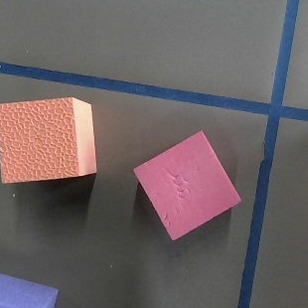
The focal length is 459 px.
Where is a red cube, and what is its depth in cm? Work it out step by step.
Location: (185, 184)
Opposite edges: (167, 150), (208, 221)
Span in the image = √((208 - 167)² + (221 - 150)²) = 82 px
Real span ≈ 6.1 cm
Depth = focal length · real span / span in the image = 459 · 6.1 / 82 = 34.1 cm
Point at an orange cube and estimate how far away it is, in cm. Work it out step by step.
Location: (45, 140)
Opposite edges: (42, 99), (49, 180)
Span in the image = √((49 - 42)² + (180 - 99)²) = 81 px
Real span ≈ 6.1 cm
Depth = focal length · real span / span in the image = 459 · 6.1 / 81 = 34.6 cm
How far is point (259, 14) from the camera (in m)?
0.399
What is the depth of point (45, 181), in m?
0.403
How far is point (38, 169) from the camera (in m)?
0.342
